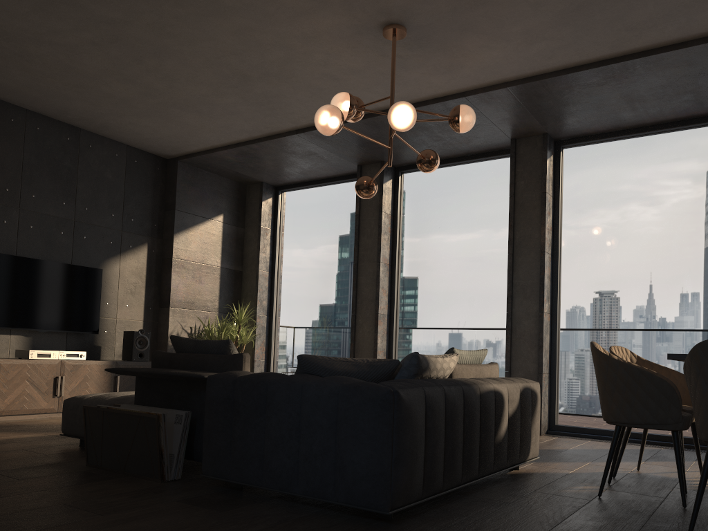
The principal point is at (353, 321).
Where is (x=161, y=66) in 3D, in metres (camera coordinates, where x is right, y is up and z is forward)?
(-1.61, 2.13, 5.12)

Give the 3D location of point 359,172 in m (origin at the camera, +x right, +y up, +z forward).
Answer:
(0.06, 1.80, 7.37)

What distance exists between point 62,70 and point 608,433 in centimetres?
593

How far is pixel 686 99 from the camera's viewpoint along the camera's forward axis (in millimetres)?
5245

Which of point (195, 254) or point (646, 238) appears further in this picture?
point (195, 254)

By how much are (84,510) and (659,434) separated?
16.4 ft

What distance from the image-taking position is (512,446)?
11.8 ft

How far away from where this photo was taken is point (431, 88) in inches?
210

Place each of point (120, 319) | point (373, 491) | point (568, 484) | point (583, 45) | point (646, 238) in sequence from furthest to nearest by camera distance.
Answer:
point (120, 319)
point (646, 238)
point (583, 45)
point (568, 484)
point (373, 491)

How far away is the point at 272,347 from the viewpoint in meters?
8.31

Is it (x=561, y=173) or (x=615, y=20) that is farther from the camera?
(x=561, y=173)

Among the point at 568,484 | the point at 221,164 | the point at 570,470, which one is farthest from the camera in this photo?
the point at 221,164

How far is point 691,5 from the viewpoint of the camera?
3.97 m

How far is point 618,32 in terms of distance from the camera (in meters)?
4.32

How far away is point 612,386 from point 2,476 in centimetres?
325

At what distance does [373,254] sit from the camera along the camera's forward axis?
7203 mm

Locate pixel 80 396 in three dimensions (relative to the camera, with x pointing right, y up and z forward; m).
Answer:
(-1.91, -0.52, 4.27)

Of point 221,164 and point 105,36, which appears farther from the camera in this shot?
point 221,164

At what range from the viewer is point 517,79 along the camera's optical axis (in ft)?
16.7

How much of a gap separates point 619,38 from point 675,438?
9.62 ft

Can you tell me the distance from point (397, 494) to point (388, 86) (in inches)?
155

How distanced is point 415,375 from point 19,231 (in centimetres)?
487

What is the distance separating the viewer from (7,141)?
598 cm
